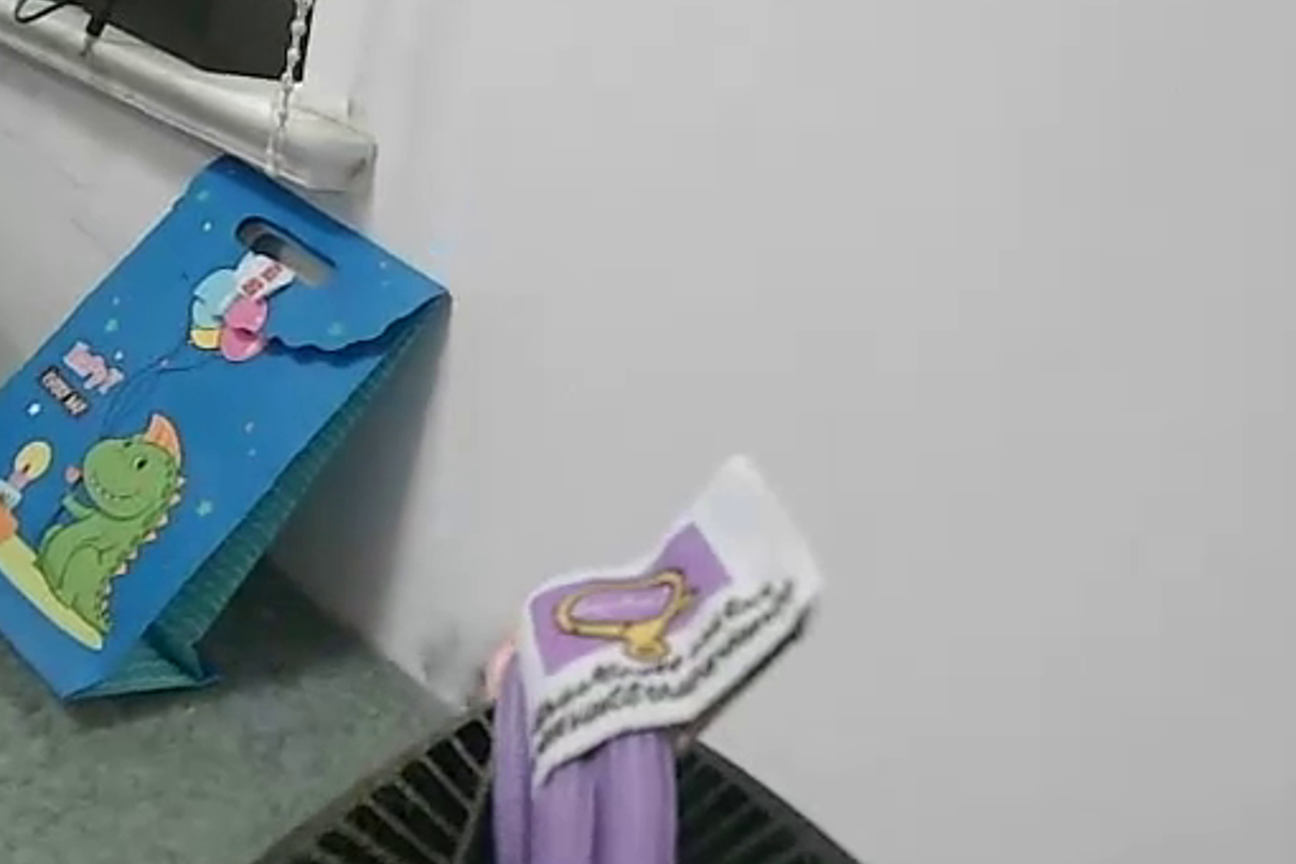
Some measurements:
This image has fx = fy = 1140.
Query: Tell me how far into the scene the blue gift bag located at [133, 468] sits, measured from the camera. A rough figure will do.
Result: approximately 23 in
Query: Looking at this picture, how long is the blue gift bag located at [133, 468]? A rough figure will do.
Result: approximately 10 in
